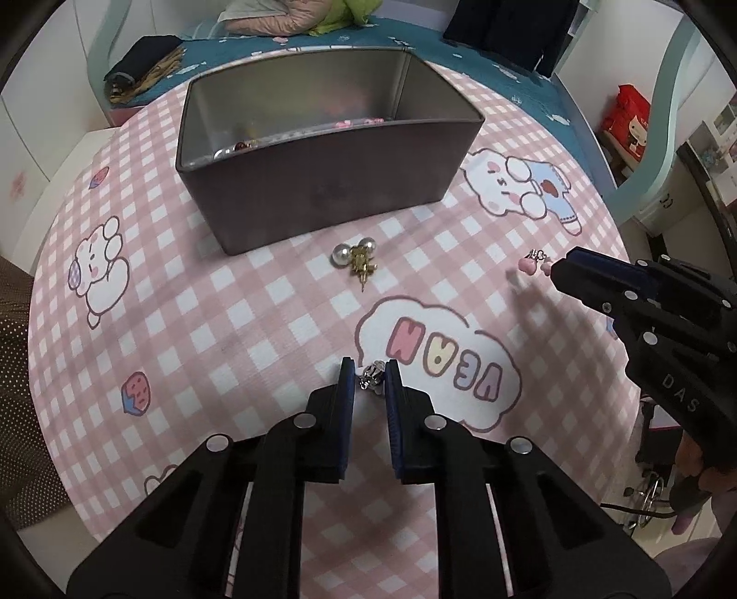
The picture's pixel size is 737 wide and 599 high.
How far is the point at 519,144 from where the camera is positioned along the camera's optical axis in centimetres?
21.7

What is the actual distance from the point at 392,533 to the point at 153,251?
206 millimetres

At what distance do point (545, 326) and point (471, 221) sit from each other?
8.3 cm

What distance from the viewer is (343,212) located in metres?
0.144

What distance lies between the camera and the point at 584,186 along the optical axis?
0.216m

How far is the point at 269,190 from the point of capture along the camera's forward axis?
10.9 cm

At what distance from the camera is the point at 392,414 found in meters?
0.084

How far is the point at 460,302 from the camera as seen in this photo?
0.150 metres

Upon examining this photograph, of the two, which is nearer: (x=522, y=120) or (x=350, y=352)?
(x=350, y=352)

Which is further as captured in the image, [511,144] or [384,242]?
[511,144]

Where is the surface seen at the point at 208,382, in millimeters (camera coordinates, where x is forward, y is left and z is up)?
(118, 78, -42)

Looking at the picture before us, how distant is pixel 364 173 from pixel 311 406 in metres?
0.099

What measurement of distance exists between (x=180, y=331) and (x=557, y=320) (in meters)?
0.225

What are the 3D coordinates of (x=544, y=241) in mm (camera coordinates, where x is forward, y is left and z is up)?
(177, -129, 40)

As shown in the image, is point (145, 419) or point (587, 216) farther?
point (587, 216)

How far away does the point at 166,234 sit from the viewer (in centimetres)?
14.0

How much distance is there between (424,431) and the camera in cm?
7.4

